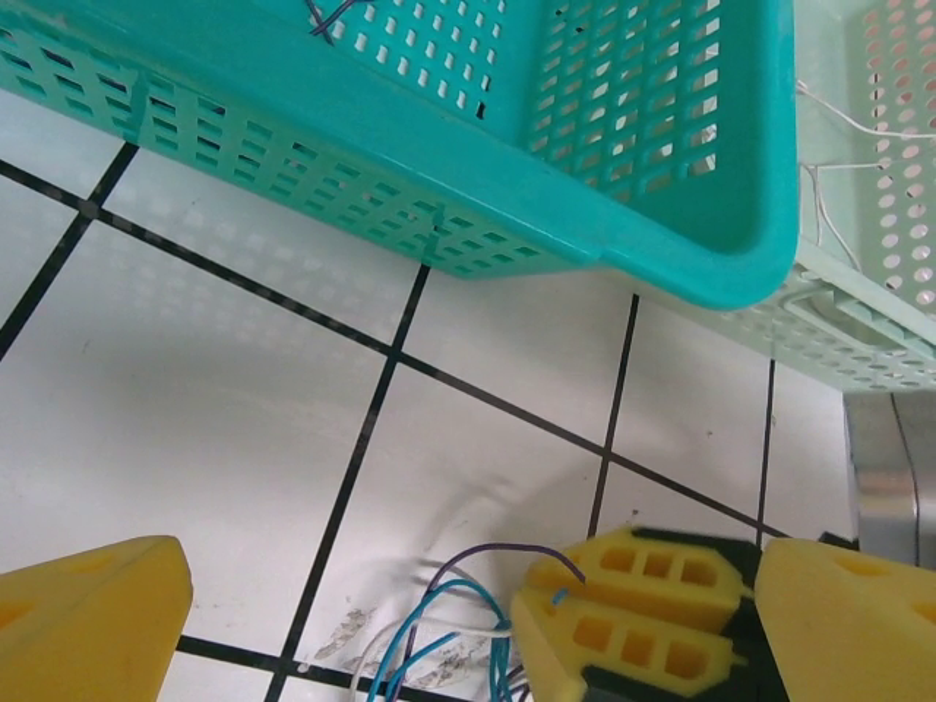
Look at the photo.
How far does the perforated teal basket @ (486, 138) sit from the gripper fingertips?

Something like 73 mm.

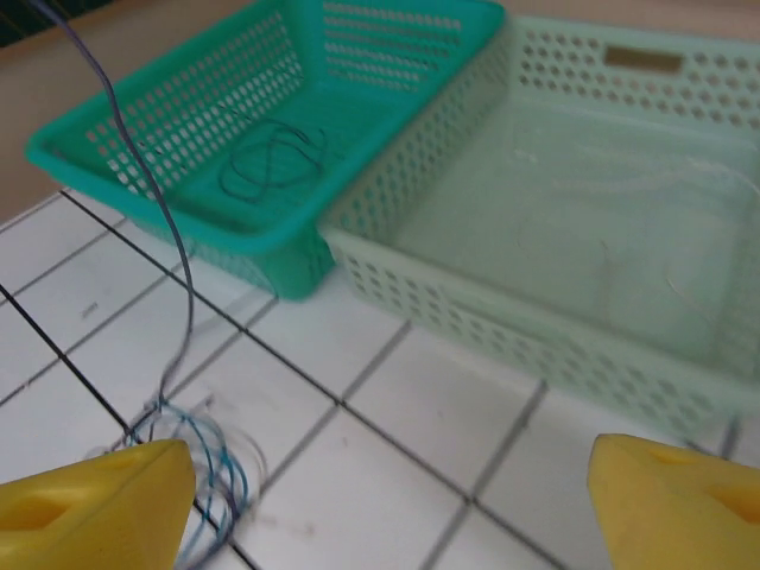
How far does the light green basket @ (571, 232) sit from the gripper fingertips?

Something like 331 mm.

